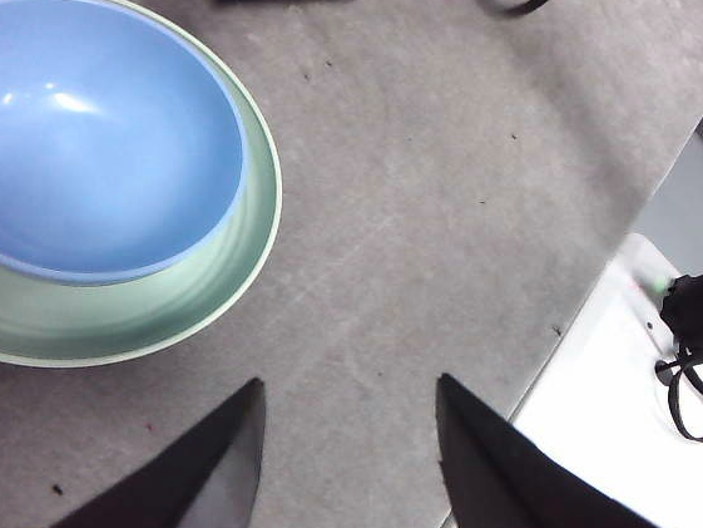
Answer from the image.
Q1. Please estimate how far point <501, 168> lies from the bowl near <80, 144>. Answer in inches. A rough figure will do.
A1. About 12 in.

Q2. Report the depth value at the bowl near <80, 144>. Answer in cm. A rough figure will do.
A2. About 29 cm.

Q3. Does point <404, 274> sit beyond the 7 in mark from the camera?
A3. Yes.

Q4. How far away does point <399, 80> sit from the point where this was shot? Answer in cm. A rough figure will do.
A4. About 43 cm.

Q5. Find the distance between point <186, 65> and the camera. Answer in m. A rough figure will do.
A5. About 0.28 m.

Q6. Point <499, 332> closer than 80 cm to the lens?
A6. Yes.

